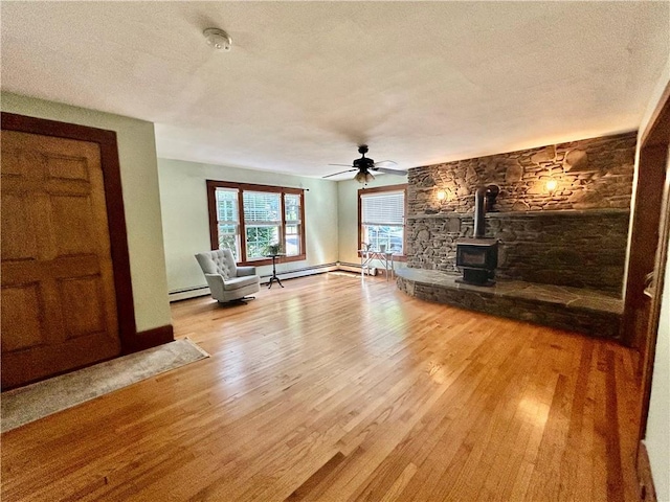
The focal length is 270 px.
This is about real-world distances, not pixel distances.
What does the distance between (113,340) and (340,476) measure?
2684mm

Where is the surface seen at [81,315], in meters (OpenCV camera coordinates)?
(-2.45, 0.62, 2.62)

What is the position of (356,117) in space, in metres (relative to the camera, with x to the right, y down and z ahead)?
(0.22, -1.39, 2.83)

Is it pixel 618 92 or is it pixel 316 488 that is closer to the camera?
pixel 316 488

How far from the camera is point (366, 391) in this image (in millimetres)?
2234

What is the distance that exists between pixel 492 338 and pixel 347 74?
10.3ft

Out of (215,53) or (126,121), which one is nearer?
(215,53)

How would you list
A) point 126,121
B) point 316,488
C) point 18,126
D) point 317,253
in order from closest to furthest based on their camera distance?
1. point 316,488
2. point 18,126
3. point 126,121
4. point 317,253

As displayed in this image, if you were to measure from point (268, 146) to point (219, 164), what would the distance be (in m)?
1.81

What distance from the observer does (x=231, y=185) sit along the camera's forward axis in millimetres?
5473

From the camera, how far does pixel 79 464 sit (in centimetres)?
161

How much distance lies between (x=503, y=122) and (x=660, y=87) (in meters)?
1.16

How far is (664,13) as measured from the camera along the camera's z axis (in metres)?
1.38

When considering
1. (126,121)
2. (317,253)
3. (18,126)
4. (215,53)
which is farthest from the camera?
(317,253)

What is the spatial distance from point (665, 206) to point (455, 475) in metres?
1.88

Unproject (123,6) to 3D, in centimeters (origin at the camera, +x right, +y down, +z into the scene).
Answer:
(-103, -119, 132)

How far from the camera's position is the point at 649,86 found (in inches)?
86.4

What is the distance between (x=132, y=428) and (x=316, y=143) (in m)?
3.52

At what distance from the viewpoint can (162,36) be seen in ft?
5.03

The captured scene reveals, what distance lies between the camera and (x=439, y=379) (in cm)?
239

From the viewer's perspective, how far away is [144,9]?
134 centimetres

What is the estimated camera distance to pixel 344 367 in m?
2.60

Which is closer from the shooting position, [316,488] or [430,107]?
[316,488]
